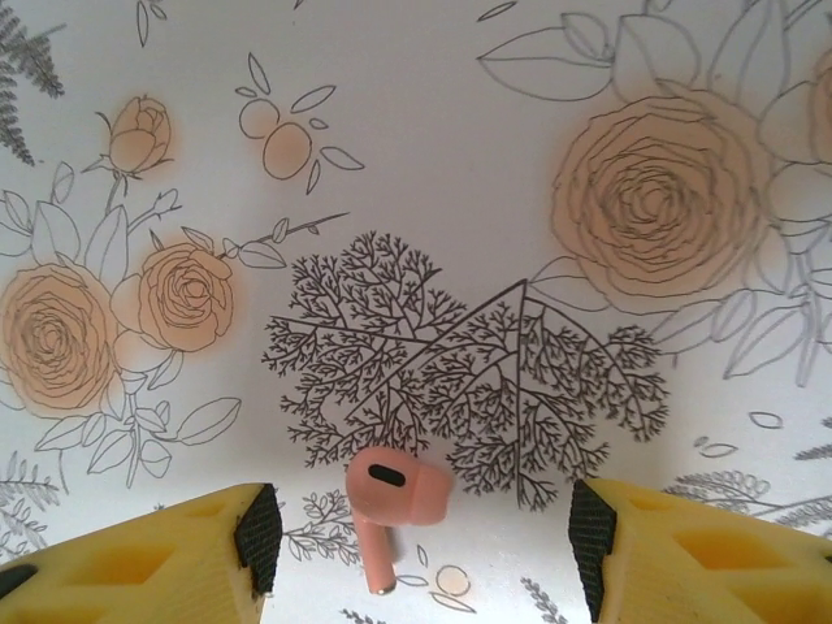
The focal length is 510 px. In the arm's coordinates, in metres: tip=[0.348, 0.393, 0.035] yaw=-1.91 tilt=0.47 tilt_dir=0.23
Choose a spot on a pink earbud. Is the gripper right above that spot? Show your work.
Pink earbud: at (394, 490)
Spot straight below the gripper: (436, 488)
Gap right in the picture ≈ -0.007 m
Gap up in the picture ≈ 0.000 m
Picture right, in the arm's axes = (cos(yaw), sin(yaw)) = (cos(-1.91), sin(-1.91)) = (-0.333, -0.943)
Picture up, in the arm's axes = (-sin(yaw), cos(yaw)) = (0.943, -0.333)
Move = gap right · picture right + gap up · picture up = -0.007 · (-0.333, -0.943) + 0.000 · (0.943, -0.333) = (0.002, 0.007) m
Goal = tip + move = (0.348, 0.393) + (0.002, 0.007) = (0.350, 0.400) m
Distance to move = √(0.002² + 0.007²) = 0.007 m
Lined up (within 0.02 m)? 0.007 < 0.02, so yes
